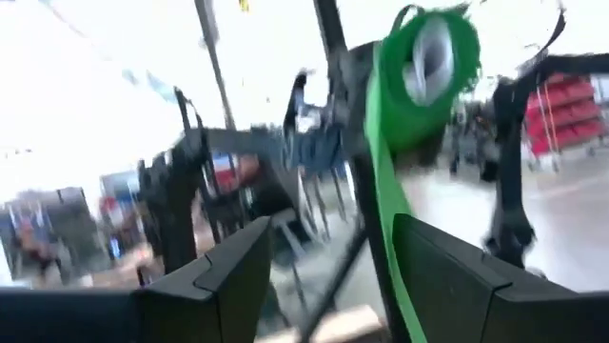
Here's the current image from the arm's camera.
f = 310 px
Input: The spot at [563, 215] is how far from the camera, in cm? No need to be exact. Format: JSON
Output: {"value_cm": 281}
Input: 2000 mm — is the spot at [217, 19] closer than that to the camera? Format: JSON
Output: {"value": false}
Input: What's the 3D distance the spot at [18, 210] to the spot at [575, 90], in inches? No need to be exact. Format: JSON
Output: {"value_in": 285}
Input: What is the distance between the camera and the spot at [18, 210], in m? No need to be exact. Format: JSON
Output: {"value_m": 3.46}
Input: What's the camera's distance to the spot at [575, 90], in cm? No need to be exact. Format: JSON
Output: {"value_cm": 426}
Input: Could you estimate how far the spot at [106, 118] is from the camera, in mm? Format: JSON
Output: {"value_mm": 3764}
